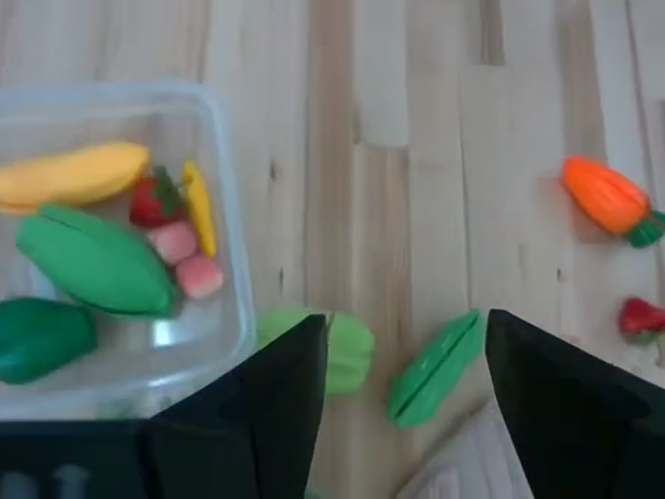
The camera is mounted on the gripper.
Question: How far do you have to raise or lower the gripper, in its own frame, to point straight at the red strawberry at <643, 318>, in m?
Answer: You'd move 0.103 meters down.

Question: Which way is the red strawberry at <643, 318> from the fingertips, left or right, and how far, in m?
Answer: About 0.199 meters right.

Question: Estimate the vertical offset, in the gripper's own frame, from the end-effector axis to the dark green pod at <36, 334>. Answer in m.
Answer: It's 0.068 meters down.

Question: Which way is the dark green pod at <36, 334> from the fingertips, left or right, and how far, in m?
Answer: About 0.188 meters left.

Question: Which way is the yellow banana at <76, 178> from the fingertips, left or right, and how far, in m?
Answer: About 0.183 meters left.

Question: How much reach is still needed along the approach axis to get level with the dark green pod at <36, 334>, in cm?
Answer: I'd say 11.4 centimeters.

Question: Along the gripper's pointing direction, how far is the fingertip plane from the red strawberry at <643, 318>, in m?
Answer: About 0.201 meters.

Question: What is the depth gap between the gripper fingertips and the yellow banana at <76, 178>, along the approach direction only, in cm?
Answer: About 16.9 centimeters along the axis.

